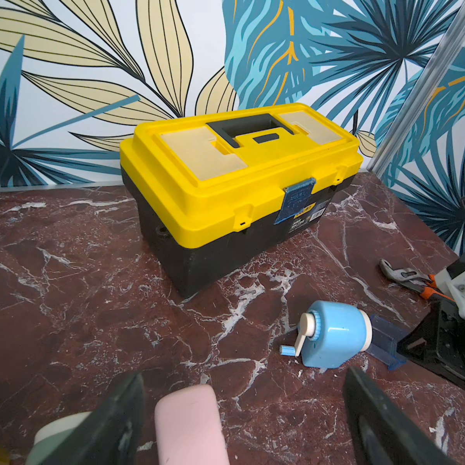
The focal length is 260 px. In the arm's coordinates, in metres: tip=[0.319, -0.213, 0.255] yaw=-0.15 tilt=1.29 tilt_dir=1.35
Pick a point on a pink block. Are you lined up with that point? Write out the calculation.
Pink block: pixel (186, 412)
Going straight down, the gripper lands at: (192, 456)
Error right in the image ≈ -0.008 m
Error up in the image ≈ 0.028 m
Image right, in the arm's axes = (cos(yaw), sin(yaw)) = (cos(-0.15), sin(-0.15)) = (0.989, -0.149)
Image up, in the arm's axes = (-sin(yaw), cos(yaw)) = (0.149, 0.989)
Move = error right * image right + error up * image up = -0.008 * (0.989, -0.149) + 0.028 * (0.149, 0.989) = (-0.004, 0.029) m
New position = tip + move = (0.319, -0.213) + (-0.004, 0.029) = (0.315, -0.184) m
Distance to move = sqrt((-0.004)^2 + 0.029^2) = 0.029 m
Lined up (within 0.02 m)? 0.029 >= 0.02, so no
